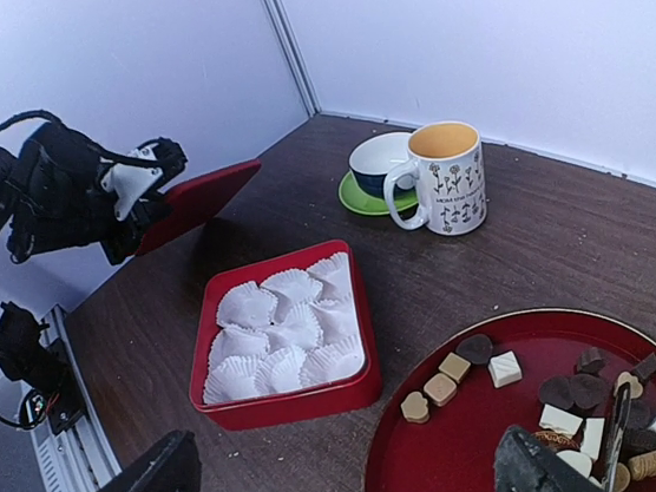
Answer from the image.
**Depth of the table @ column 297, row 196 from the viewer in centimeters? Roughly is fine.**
roughly 66 cm

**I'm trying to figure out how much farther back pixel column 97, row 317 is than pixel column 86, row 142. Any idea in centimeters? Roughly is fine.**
roughly 30 cm

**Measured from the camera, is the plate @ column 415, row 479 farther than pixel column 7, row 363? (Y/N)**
N

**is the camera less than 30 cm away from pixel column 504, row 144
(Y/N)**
N

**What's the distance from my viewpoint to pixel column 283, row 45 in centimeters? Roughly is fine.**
roughly 83 cm

